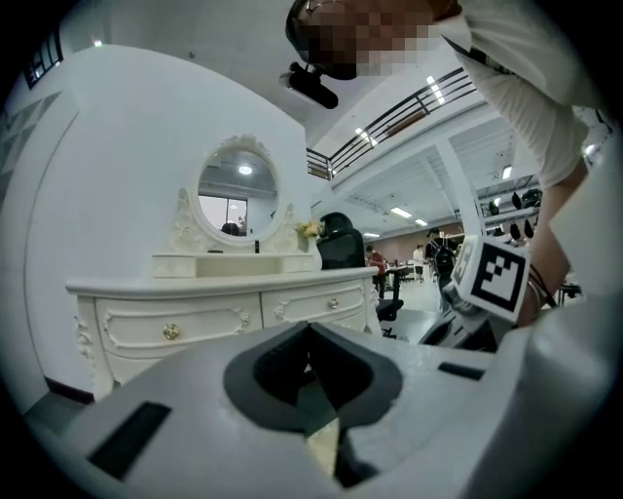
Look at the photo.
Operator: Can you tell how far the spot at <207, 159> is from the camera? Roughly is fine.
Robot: 629 millimetres.
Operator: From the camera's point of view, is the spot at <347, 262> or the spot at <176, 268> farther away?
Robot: The spot at <347, 262>.
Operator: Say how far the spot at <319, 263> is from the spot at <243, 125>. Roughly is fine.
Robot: 1064 millimetres.
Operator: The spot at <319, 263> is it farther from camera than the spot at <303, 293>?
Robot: Yes.
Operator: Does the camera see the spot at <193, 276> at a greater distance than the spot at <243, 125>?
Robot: No.
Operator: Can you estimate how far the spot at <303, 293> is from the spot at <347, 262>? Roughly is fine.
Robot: 551 millimetres.
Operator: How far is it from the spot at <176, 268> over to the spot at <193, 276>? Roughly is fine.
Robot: 69 millimetres.
